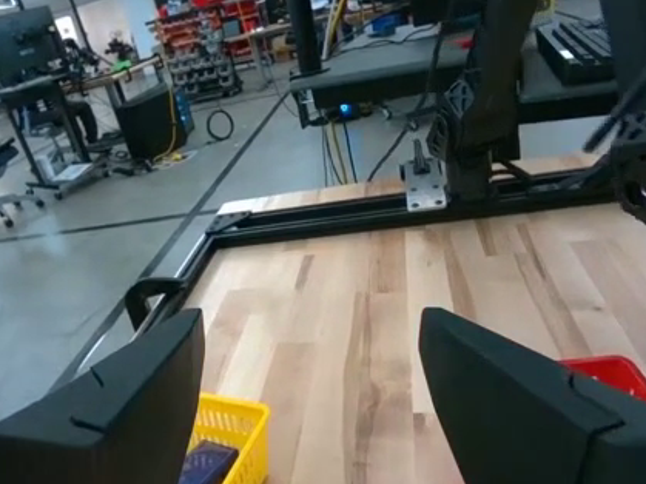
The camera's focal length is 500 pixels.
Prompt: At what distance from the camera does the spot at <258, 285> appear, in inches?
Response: 24.0

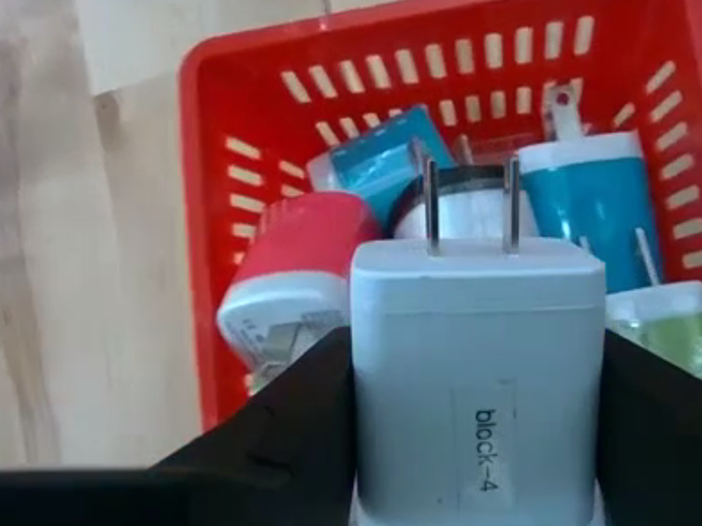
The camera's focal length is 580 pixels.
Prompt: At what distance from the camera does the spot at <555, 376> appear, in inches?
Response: 3.2

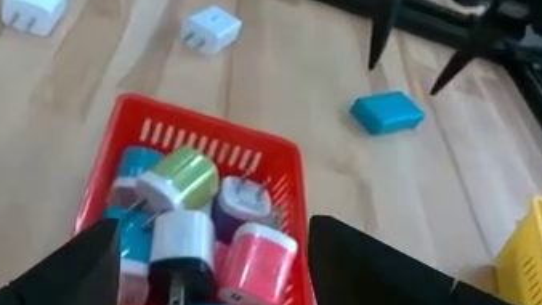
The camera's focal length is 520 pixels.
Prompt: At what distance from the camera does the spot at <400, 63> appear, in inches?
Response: 23.8

